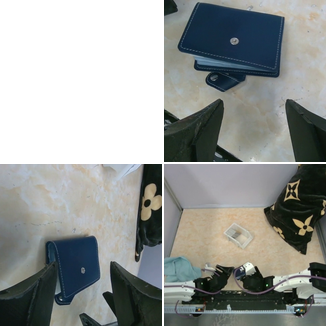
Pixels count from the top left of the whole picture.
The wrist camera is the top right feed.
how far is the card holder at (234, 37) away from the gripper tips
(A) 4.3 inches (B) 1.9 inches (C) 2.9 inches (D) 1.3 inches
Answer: C
